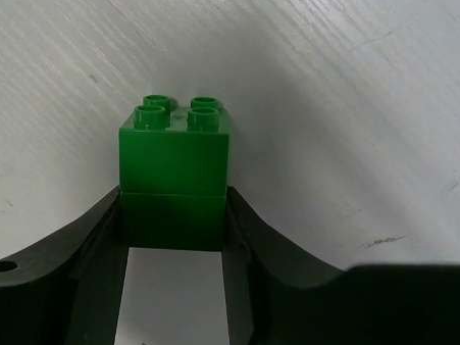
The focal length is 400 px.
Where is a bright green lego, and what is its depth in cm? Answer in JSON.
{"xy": [173, 148], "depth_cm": 11.5}
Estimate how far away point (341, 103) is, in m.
0.137
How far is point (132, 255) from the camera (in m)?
0.165
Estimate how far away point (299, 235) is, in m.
0.154
